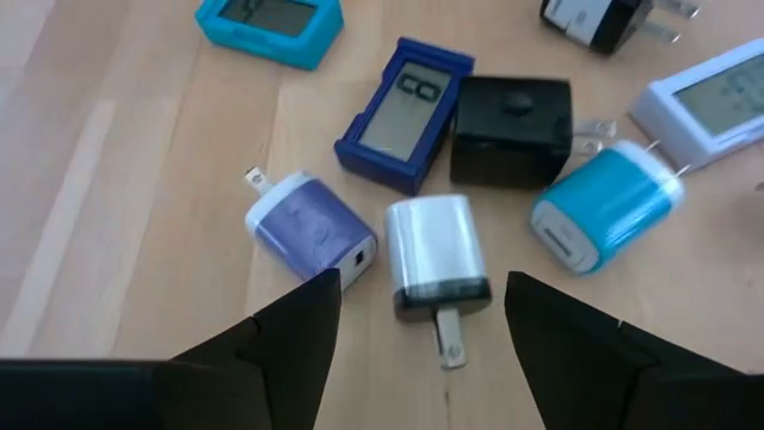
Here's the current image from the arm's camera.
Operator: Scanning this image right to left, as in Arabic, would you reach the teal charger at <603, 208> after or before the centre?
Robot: Before.
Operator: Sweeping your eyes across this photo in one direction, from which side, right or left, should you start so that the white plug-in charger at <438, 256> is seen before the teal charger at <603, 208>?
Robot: Left.
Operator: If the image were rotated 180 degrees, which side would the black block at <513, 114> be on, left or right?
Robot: Left.
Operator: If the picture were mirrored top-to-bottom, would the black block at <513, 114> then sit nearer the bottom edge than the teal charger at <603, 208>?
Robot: Yes.
